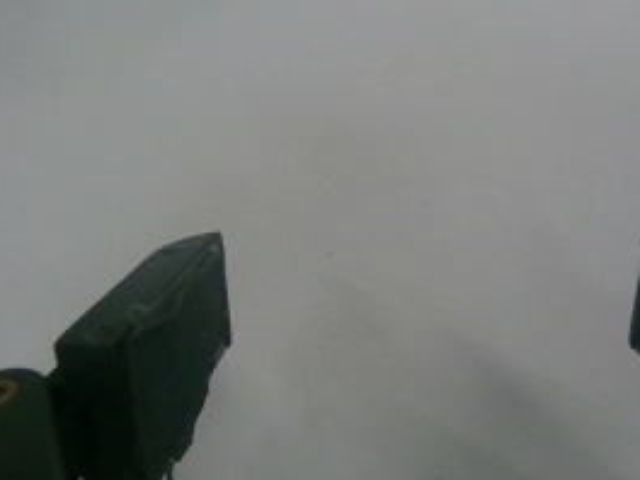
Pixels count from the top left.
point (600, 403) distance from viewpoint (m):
0.122
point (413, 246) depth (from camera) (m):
0.145
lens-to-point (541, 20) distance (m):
0.199
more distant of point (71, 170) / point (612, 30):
point (612, 30)
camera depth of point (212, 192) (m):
0.153
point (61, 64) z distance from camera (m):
0.177
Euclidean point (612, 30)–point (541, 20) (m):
0.030
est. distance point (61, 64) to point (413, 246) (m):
0.126
